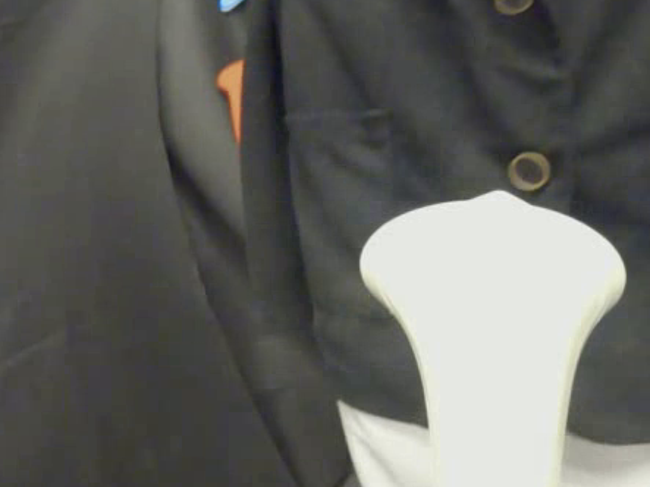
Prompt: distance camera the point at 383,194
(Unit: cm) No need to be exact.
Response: 30

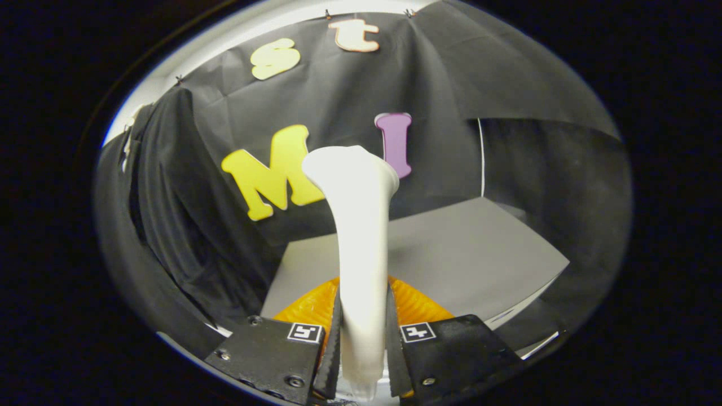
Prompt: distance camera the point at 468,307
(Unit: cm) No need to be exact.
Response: 17

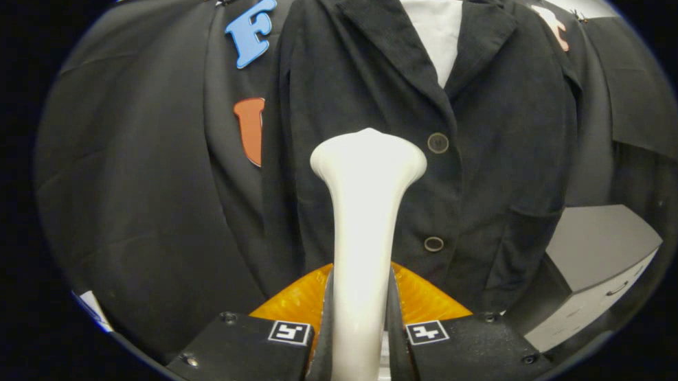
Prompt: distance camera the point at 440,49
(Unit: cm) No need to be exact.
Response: 17

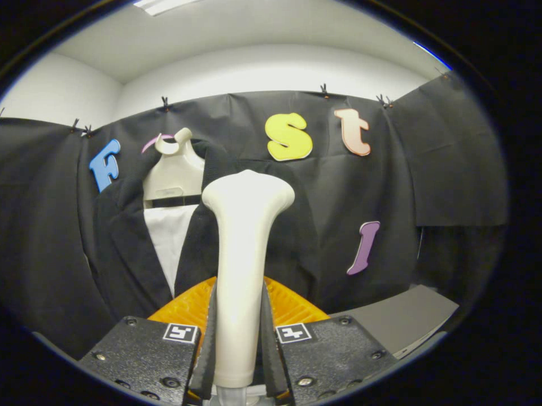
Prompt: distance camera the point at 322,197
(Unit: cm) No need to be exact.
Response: 72

